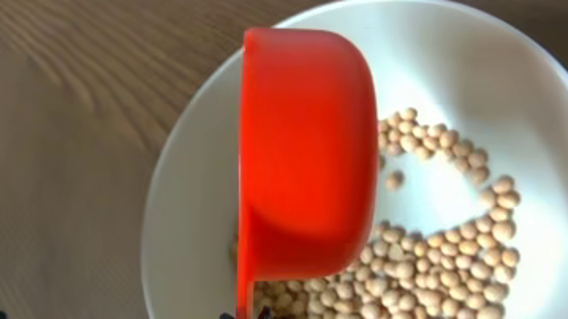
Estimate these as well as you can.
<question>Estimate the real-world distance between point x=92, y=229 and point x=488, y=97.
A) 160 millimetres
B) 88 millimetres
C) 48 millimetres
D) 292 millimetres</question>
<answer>D</answer>
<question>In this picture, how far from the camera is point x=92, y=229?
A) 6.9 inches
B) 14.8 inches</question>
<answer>B</answer>
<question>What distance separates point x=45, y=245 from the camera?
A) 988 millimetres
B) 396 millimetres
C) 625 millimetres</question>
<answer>B</answer>
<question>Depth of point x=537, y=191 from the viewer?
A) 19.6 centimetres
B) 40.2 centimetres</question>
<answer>A</answer>
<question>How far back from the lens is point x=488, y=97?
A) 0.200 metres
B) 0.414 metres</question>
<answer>A</answer>
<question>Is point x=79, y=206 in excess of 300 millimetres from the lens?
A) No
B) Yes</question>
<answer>B</answer>
